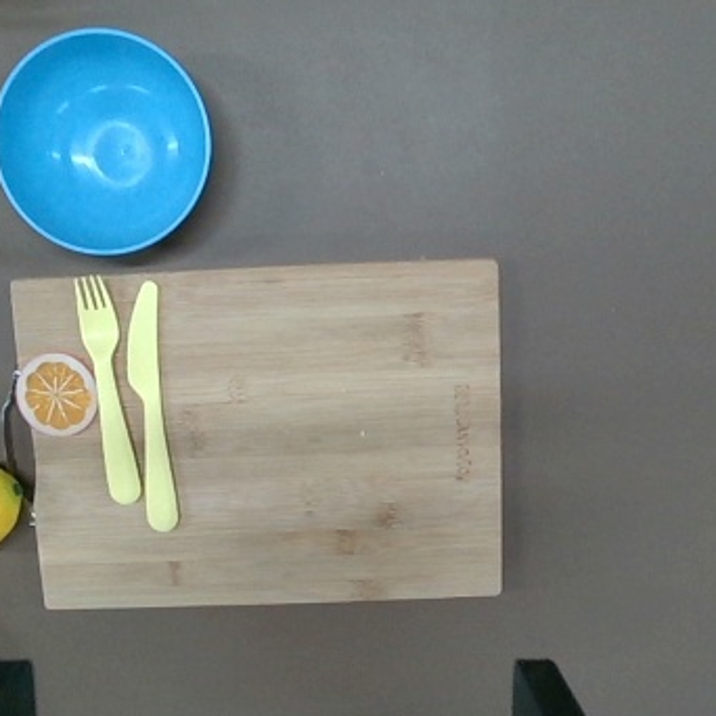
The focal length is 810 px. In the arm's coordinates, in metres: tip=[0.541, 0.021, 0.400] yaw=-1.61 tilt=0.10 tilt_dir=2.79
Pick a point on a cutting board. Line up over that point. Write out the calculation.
Cutting board: at (331, 392)
Spot straight below the gripper: (330, 354)
Offset right in the picture ≈ 0.000 m
Offset up in the picture ≈ -0.026 m
Picture right, in the arm's axes = (cos(yaw), sin(yaw)) = (cos(-1.61), sin(-1.61)) = (-0.039, -0.999)
Picture up, in the arm's axes = (-sin(yaw), cos(yaw)) = (0.999, -0.039)
Move = offset right * picture right + offset up * picture up = 0.000 * (-0.039, -0.999) + (-0.026) * (0.999, -0.039) = (-0.026, 0.001) m
New position = tip + move = (0.541, 0.021) + (-0.026, 0.001) = (0.515, 0.022) m
Distance to move = sqrt((-0.026)^2 + 0.001^2) = 0.026 m
Lined up to begin with (within 0.02 m)? 0.026 >= 0.02, so no
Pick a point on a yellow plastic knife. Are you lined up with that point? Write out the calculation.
Yellow plastic knife: at (160, 486)
Spot straight below the gripper: (330, 354)
Offset right in the picture ≈ -0.121 m
Offset up in the picture ≈ -0.090 m
Picture right, in the arm's axes = (cos(yaw), sin(yaw)) = (cos(-1.61), sin(-1.61)) = (-0.039, -0.999)
Picture up, in the arm's axes = (-sin(yaw), cos(yaw)) = (0.999, -0.039)
Move = offset right * picture right + offset up * picture up = -0.121 * (-0.039, -0.999) + (-0.090) * (0.999, -0.039) = (-0.085, 0.124) m
New position = tip + move = (0.541, 0.021) + (-0.085, 0.124) = (0.456, 0.145) m
Distance to move = sqrt((-0.085)^2 + 0.124^2) = 0.150 m
Lined up (within 0.02 m)? 0.150 >= 0.02, so no
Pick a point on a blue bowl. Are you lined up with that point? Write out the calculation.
Blue bowl: at (99, 132)
Spot straight below the gripper: (330, 354)
Offset right in the picture ≈ -0.149 m
Offset up in the picture ≈ 0.150 m
Picture right, in the arm's axes = (cos(yaw), sin(yaw)) = (cos(-1.61), sin(-1.61)) = (-0.039, -0.999)
Picture up, in the arm's axes = (-sin(yaw), cos(yaw)) = (0.999, -0.039)
Move = offset right * picture right + offset up * picture up = -0.149 * (-0.039, -0.999) + 0.150 * (0.999, -0.039) = (0.156, 0.143) m
New position = tip + move = (0.541, 0.021) + (0.156, 0.143) = (0.697, 0.164) m
Distance to move = sqrt(0.156^2 + 0.143^2) = 0.212 m
Lined up (within 0.02 m)? 0.212 >= 0.02, so no
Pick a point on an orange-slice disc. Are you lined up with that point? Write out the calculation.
Orange-slice disc: at (57, 388)
Spot straight below the gripper: (330, 354)
Offset right in the picture ≈ -0.187 m
Offset up in the picture ≈ -0.018 m
Picture right, in the arm's axes = (cos(yaw), sin(yaw)) = (cos(-1.61), sin(-1.61)) = (-0.039, -0.999)
Picture up, in the arm's axes = (-sin(yaw), cos(yaw)) = (0.999, -0.039)
Move = offset right * picture right + offset up * picture up = -0.187 * (-0.039, -0.999) + (-0.018) * (0.999, -0.039) = (-0.011, 0.188) m
New position = tip + move = (0.541, 0.021) + (-0.011, 0.188) = (0.530, 0.209) m
Distance to move = sqrt((-0.011)^2 + 0.188^2) = 0.188 m
Lined up (within 0.02 m)? 0.188 >= 0.02, so no
